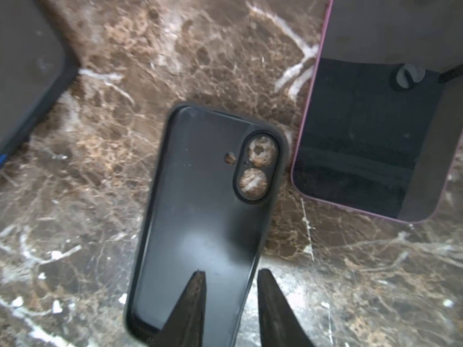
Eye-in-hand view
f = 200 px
**If the gripper must avoid moving toward the pink-rimmed phone, should it shift right or left in the camera image?
[a] right
[b] left**
b

**Is the strip of image to the left of the pink-rimmed phone narrower than the strip to its right?
[a] yes
[b] no**
b

